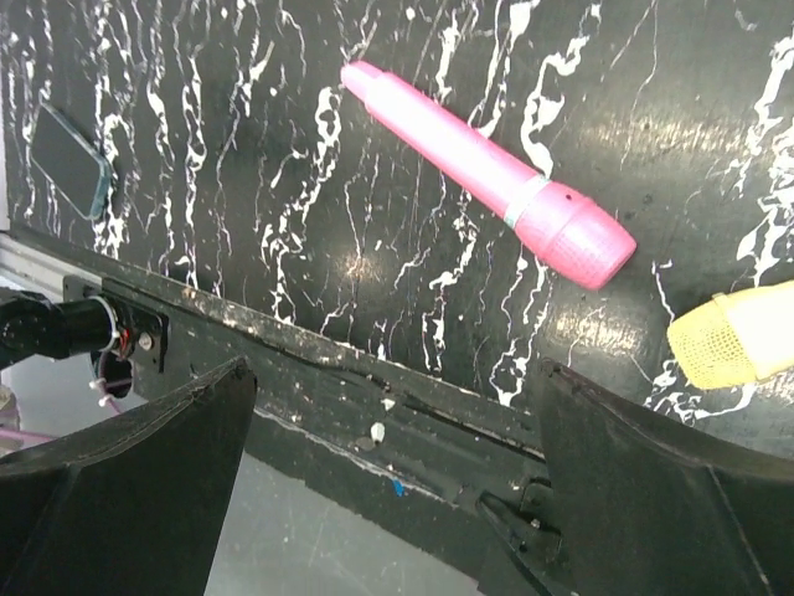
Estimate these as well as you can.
How far ahead of your fingertips is the pink tube @ (558, 222), counting only the way the gripper faces? Answer: 12.9 centimetres forward.
left or right to line up w/ the pink tube @ (558, 222)? Answer: Right, as far as I can tell.
